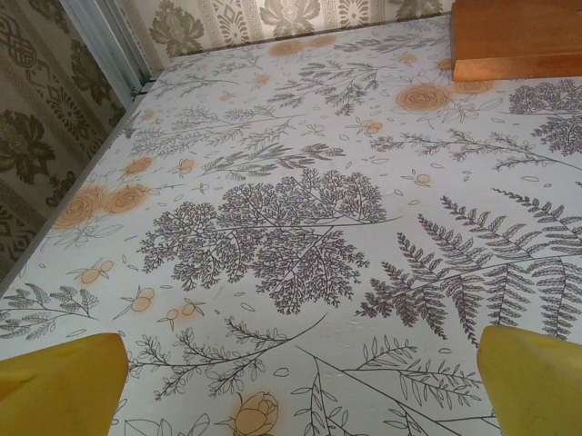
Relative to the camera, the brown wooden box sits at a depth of 28 centimeters.
